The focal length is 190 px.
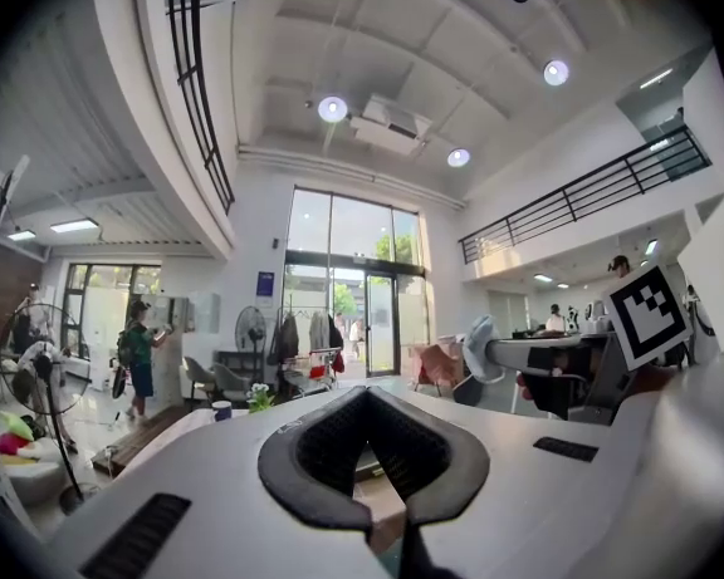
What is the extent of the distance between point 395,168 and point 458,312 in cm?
449.9

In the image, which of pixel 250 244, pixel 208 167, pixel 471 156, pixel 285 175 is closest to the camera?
pixel 208 167

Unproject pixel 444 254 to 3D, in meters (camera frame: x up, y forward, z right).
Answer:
(1.034, 5.242, 2.393)

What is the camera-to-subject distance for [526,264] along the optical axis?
12.115ft

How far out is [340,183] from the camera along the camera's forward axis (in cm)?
455.6

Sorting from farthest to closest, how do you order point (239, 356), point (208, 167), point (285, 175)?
point (285, 175) > point (239, 356) > point (208, 167)

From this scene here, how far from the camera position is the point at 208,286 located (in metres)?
3.058

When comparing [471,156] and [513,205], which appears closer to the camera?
[513,205]

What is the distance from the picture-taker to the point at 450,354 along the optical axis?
337.5 centimetres

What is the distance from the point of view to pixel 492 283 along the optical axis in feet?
18.551

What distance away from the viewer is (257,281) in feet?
11.294

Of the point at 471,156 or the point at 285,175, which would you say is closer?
the point at 285,175

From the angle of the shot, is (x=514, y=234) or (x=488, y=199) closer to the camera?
(x=514, y=234)

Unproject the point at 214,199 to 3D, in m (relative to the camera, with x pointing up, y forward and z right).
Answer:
(1.285, 2.127, -2.061)

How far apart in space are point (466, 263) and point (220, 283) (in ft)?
20.794

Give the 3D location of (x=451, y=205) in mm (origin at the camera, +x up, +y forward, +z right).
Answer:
(2713, 5497, 2871)

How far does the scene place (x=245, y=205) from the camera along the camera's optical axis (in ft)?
11.862

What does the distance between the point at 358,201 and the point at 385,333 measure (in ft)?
11.860

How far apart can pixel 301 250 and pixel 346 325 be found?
199.1 cm

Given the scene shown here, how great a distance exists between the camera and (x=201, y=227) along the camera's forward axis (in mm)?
2118

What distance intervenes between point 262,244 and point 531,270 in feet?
21.744

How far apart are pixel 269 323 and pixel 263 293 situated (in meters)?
0.603

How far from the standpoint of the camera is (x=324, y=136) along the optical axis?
4.249m
